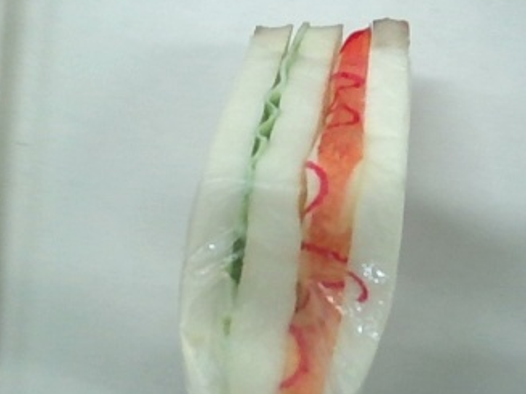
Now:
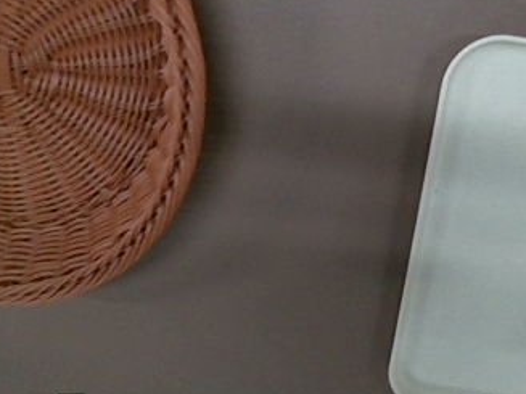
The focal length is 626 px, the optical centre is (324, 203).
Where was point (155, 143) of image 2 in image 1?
out of view
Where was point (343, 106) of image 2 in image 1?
out of view
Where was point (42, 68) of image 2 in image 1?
out of view
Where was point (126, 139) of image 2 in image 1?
out of view
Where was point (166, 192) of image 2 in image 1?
out of view
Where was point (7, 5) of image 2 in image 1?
out of view
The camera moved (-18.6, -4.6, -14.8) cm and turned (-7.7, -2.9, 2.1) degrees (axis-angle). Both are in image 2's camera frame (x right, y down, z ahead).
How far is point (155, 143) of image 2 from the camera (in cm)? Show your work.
In image 1: out of view, so can't triangulate
Estimated depth ≈ 39.7 cm
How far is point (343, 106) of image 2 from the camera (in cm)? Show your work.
In image 1: out of view, so can't triangulate
Estimated depth ≈ 39.7 cm
